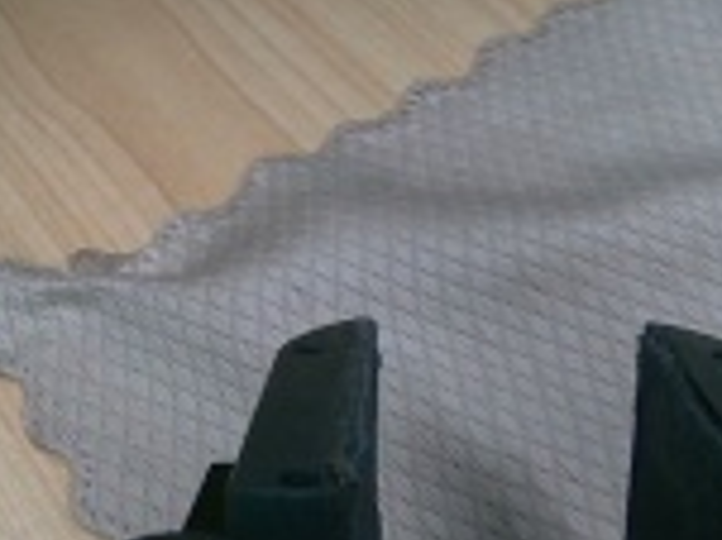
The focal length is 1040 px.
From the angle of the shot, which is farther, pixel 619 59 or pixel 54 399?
pixel 619 59

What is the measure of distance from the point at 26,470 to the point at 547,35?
0.332 feet

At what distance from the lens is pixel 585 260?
0.141 meters

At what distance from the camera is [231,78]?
167 millimetres

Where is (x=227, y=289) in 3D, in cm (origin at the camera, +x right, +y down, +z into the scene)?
(-1.8, 0.3, 14.4)

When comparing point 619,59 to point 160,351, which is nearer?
point 160,351

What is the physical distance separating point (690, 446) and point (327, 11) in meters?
0.116

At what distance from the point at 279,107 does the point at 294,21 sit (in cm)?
1.8

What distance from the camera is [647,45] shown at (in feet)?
0.539

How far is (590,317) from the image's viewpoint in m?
0.136

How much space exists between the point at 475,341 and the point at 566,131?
0.128 ft

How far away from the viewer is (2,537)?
0.412 ft

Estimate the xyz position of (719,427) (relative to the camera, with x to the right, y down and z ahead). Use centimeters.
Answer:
(2.6, 1.2, 7.4)

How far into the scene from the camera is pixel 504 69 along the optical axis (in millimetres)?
163

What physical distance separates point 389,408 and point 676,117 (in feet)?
0.210

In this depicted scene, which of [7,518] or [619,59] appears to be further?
[619,59]

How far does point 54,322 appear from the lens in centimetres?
14.3

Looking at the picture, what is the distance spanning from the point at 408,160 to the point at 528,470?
52mm

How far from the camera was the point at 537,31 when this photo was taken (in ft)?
0.551

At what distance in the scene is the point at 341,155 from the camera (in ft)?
0.511

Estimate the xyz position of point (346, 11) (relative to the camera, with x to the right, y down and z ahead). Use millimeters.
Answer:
(-2, -41, 174)
